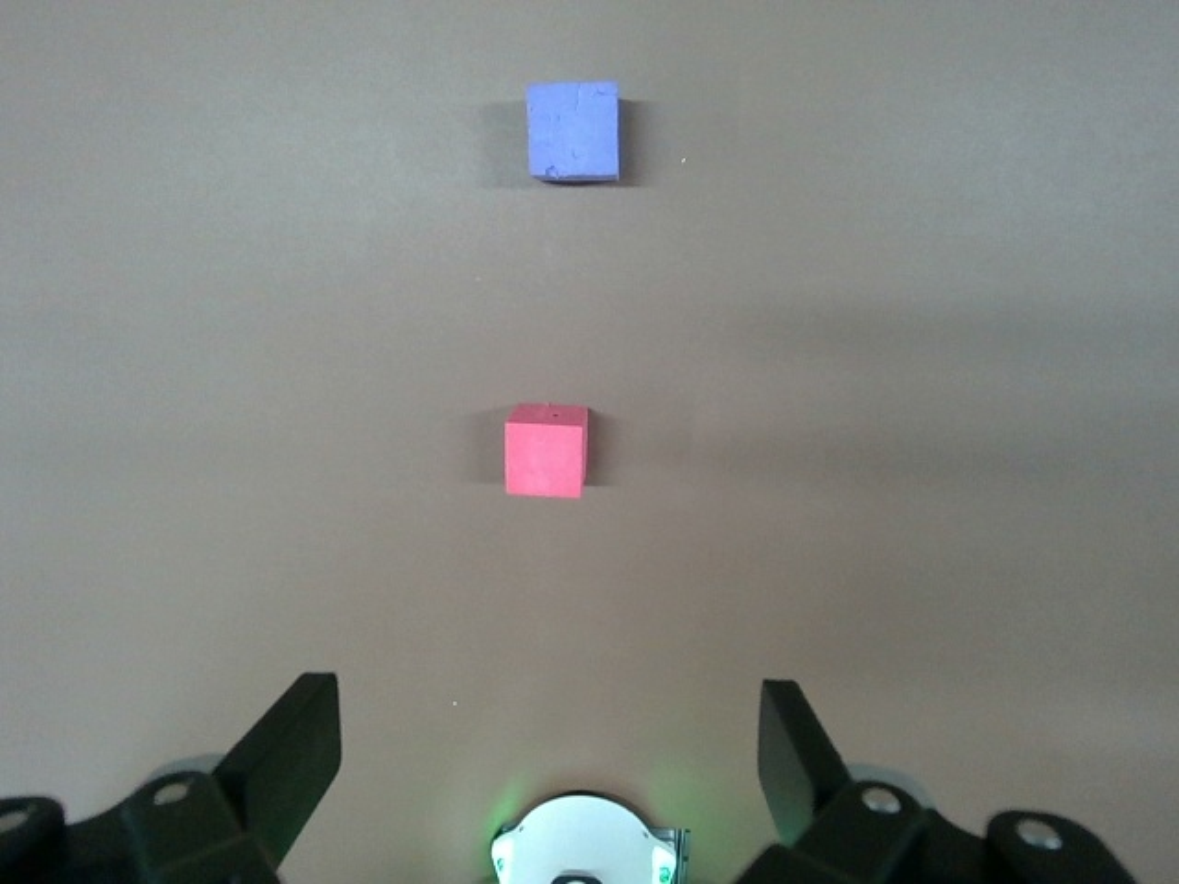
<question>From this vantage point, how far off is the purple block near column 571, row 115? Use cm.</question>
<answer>47.9 cm.</answer>
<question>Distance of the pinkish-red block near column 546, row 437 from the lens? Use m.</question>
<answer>0.548 m.</answer>
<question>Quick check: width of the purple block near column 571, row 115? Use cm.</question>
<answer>6.0 cm.</answer>
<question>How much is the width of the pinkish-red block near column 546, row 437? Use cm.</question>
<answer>6.3 cm.</answer>
